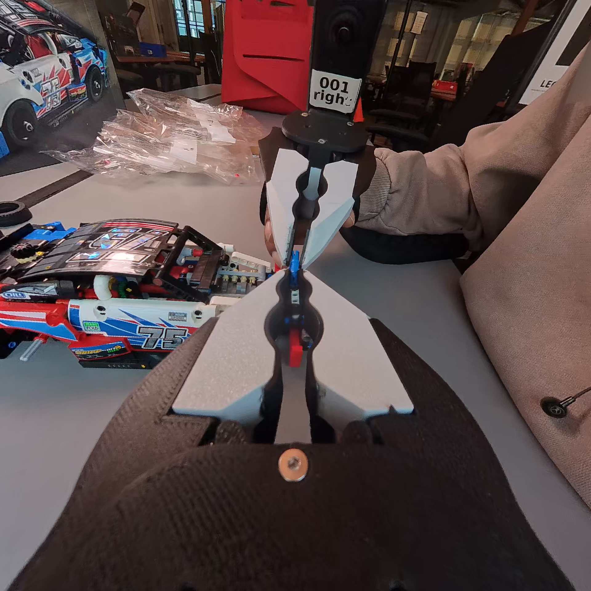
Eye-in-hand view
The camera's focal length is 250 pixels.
I need to know if the spot at pixel (444, 358) is closer than 50 cm to the camera.
(A) No (B) Yes
-> B
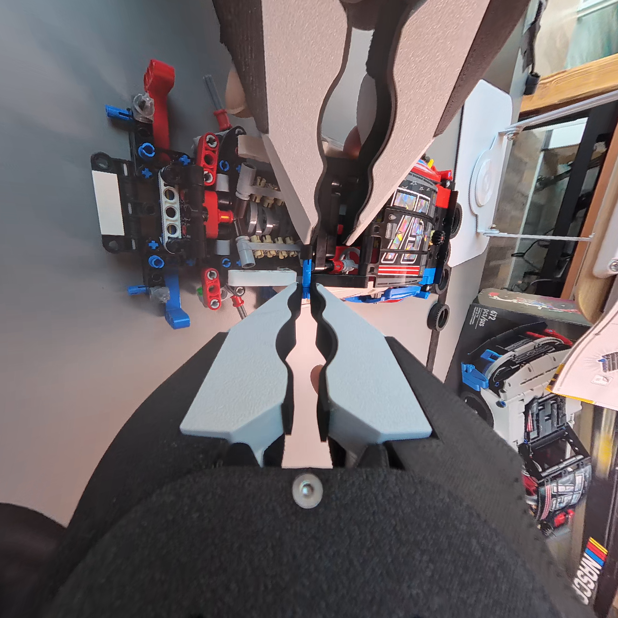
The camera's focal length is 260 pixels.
I need to know if the box @ (518, 384) is closer than 80 cm to the camera.
(A) No (B) Yes
-> B
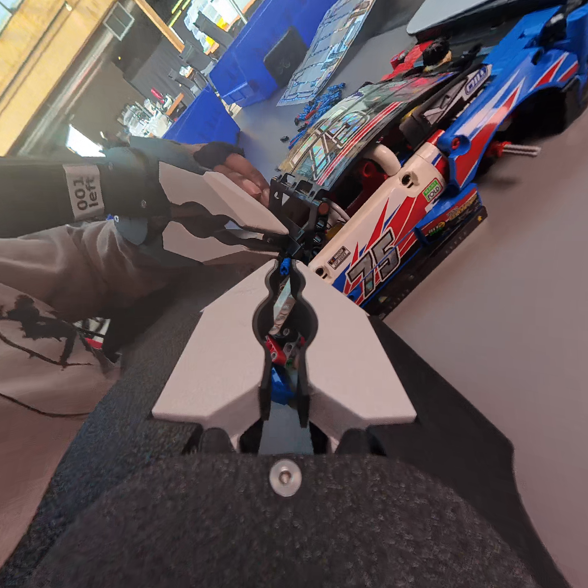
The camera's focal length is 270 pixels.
I need to know if the spot at pixel (576, 265) is closer than 5 cm to the camera.
(A) Yes (B) No
-> B
